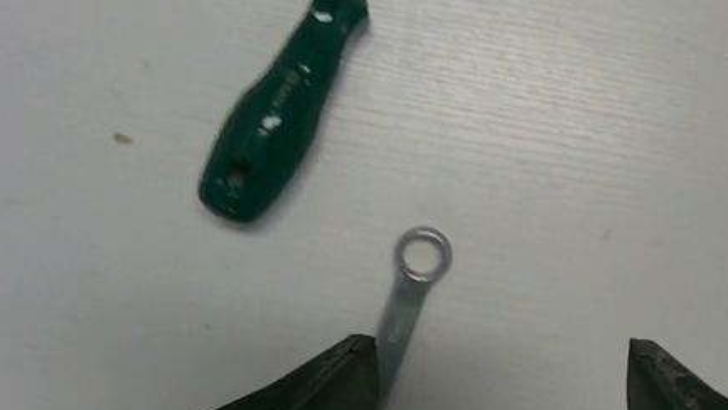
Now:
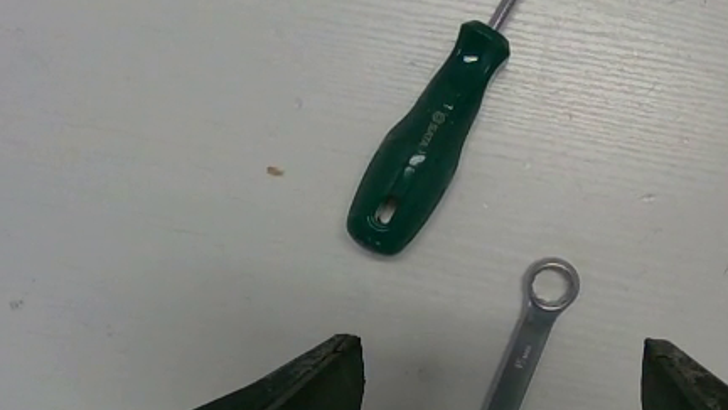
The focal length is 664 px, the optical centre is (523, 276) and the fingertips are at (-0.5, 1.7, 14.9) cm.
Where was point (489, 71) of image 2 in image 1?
[346, 31]
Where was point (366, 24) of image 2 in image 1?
out of view
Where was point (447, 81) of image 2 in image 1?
[301, 41]
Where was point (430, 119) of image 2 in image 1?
[283, 80]
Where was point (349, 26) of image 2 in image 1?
out of view
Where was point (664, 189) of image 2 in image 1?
[536, 156]
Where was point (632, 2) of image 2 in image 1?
out of view
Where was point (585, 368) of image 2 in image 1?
[461, 341]
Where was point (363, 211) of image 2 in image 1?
[215, 177]
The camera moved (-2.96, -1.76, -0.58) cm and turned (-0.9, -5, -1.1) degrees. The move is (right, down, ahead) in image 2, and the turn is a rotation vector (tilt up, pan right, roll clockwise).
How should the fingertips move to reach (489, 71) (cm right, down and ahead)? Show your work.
Match in image 1: (346, 31)
Lens distortion: small
With the camera's turn undone = (346, 31) rotated by (0.9, 5, 1.1) degrees = (411, 21)
Disparity in x = 411 - 489 = -78 px
Pixels from centre = 411 - 523 = -112 px
Depth = (focal length * move right - pixels from centre * move ahead) / disparity = (664 * (-2.96) - (-112) * (-0.58)) / (-78) = (-1965.44 - 64.96) / (-78) = -2030.4 / (-78) = 26.0 cm
Right of the camera = (x - centre x) * depth / focal length = (489 - 523) * 26.0 / 664 = -1.3 cm
Down from the camera = (y - centre y) * depth / focal length = (71 - 276) * 26.0 / 664 = -8.0 cm
Offset = (right, down, depth) - fingertips = (-1.3, -8.0, 26.0) - (-0.5, 1.7, 14.9) = (-0.8, -9.7, 11.1) cm
Is that point where the fingertips would close? no
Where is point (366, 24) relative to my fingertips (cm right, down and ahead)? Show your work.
Match in image 1: out of view, so can't triangulate
Estimated depth ≈ 26.8 cm
Right of the camera = (x - centre x) * depth / focal length = (366 - 523) * 26.8 / 664 = -6.3 cm
Down from the camera = (y - centre y) * depth / focal length = (24 - 276) * 26.8 / 664 = -10.2 cm
Offset = (right, down, depth) - fingertips = (-6.3, -10.2, 26.8) - (-0.5, 1.7, 14.9) = (-5.8, -11.9, 11.9) cm
Is that point where the fingertips would close? no
